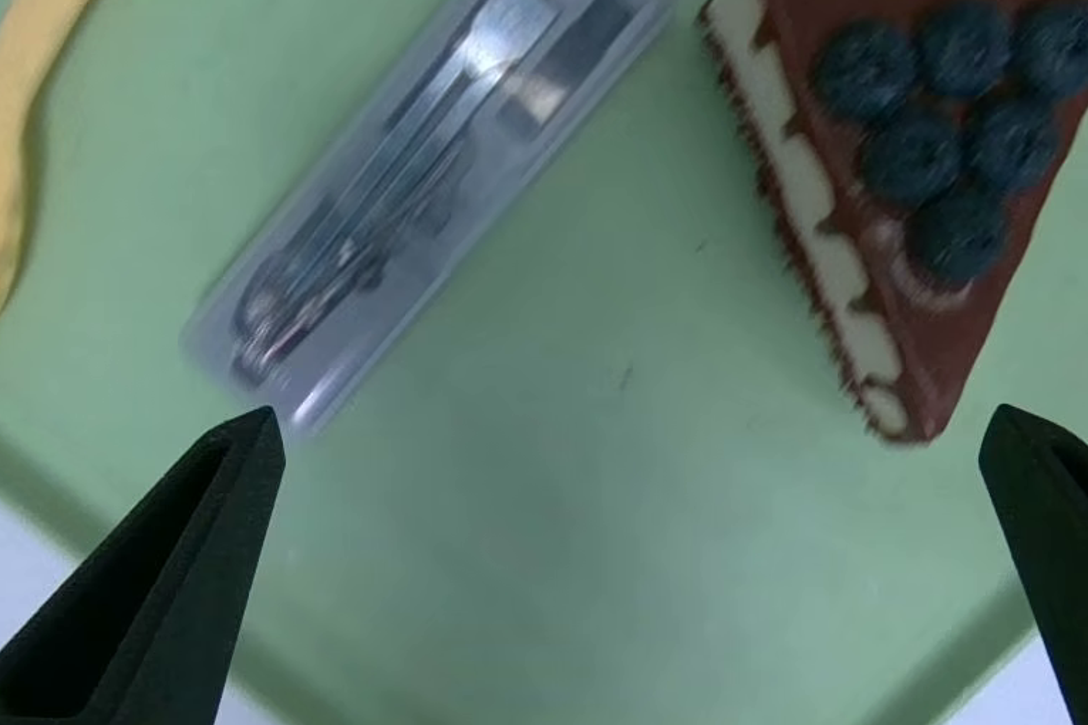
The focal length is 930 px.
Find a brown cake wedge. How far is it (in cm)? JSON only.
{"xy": [918, 67], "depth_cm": 15.3}
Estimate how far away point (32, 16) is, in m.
0.18
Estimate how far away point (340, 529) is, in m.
0.22
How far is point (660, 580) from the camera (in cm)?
22.0
